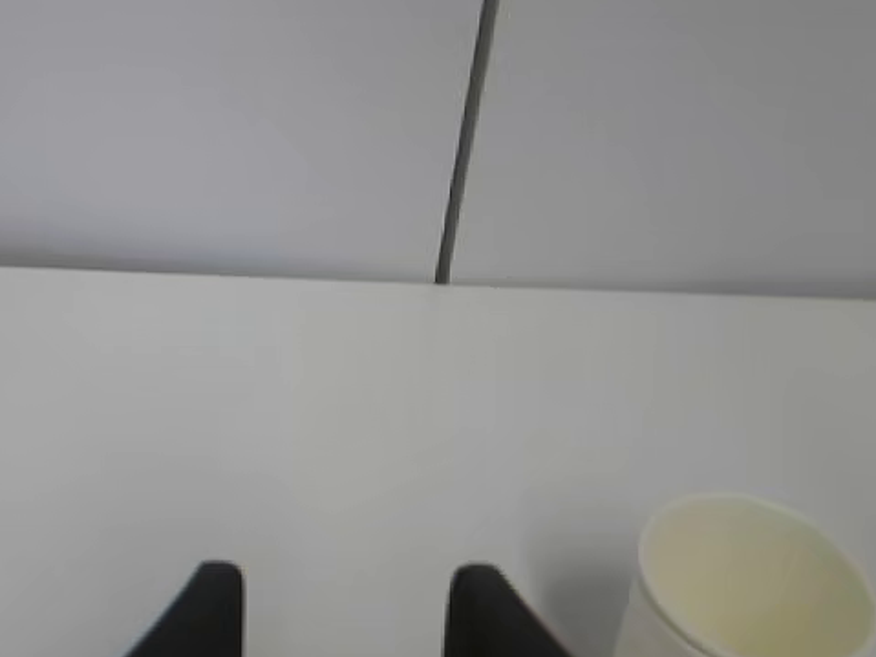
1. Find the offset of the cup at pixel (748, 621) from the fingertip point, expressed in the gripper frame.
To get to the cup at pixel (748, 621): 140 mm right, 122 mm down and 163 mm forward.
